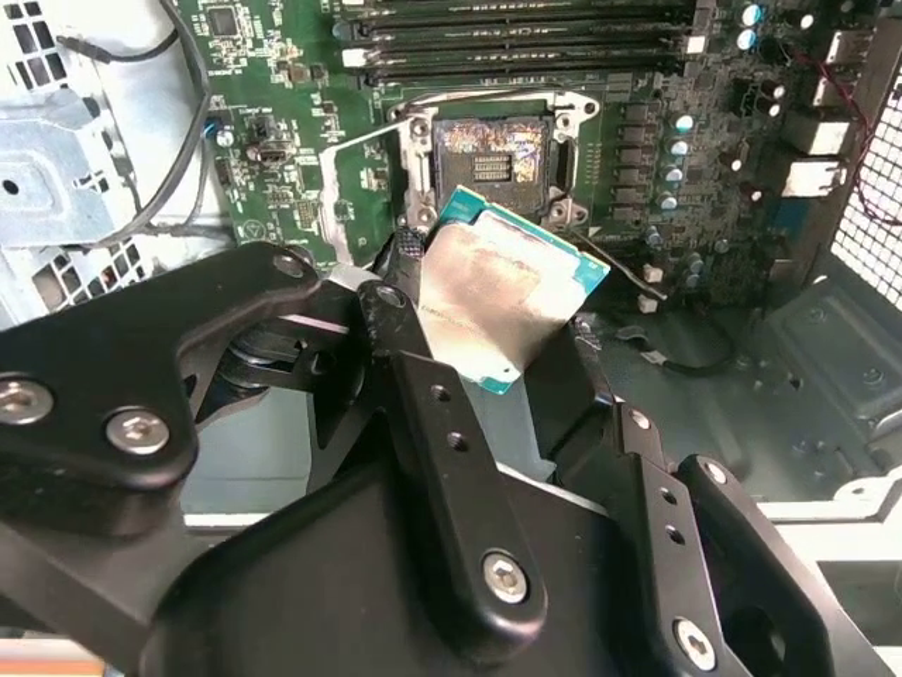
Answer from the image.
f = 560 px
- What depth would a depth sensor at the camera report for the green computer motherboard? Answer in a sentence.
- The photo places the green computer motherboard at a depth of 26.9cm.
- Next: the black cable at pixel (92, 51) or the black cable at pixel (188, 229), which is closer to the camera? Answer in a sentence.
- Of the black cable at pixel (92, 51) and the black cable at pixel (188, 229), the shallower in depth is the black cable at pixel (92, 51).
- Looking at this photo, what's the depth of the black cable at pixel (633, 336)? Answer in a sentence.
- The camera's distance to the black cable at pixel (633, 336) comes out to 31.7cm.
